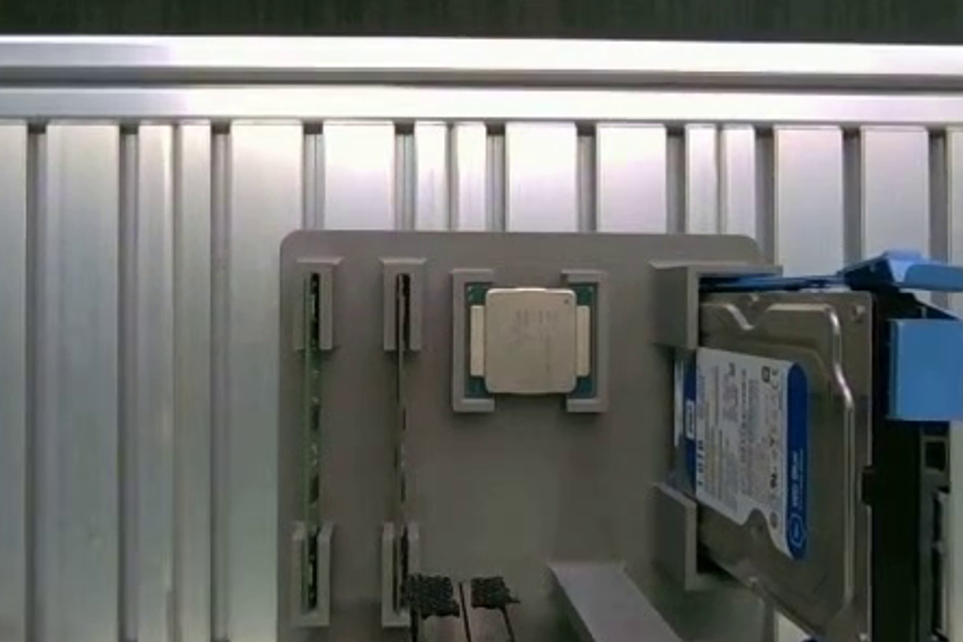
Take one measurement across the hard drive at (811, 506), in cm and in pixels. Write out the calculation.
Actual span ≈ 10.0 cm
Endpoints: (811, 291), (811, 634)
Span in the image = 634 - 291 = 343 px
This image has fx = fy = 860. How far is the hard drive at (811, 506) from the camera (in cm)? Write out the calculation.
Depth = focal length × actual span / span in the image = 860 × 10.0 / 343 = 25.1 cm
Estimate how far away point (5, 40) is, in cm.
36.8
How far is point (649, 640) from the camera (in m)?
0.287
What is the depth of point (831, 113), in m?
0.380
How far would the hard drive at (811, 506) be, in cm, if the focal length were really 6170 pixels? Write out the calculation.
Depth = focal length × actual span / span in the image = 6170 × 10.0 / 343 = 179.9 cm
